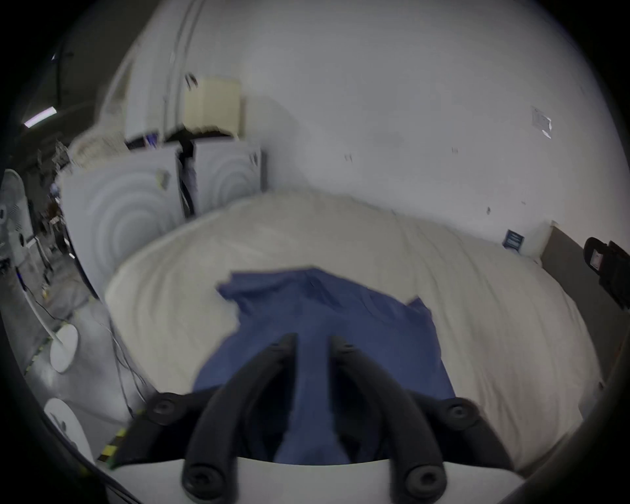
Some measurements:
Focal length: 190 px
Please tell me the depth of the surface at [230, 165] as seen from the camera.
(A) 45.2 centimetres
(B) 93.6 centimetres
(B) 93.6 centimetres
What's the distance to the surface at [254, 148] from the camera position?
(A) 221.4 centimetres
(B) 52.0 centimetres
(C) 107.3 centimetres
(C) 107.3 centimetres
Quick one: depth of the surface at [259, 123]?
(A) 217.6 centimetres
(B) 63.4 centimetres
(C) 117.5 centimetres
(C) 117.5 centimetres
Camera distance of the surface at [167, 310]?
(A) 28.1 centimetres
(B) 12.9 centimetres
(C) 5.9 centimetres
(A) 28.1 centimetres
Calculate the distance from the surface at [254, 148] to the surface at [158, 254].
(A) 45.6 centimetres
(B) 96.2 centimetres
(B) 96.2 centimetres
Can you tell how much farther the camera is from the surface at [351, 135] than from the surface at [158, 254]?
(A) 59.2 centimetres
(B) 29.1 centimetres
(A) 59.2 centimetres
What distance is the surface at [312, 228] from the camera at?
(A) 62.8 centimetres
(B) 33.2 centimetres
(A) 62.8 centimetres
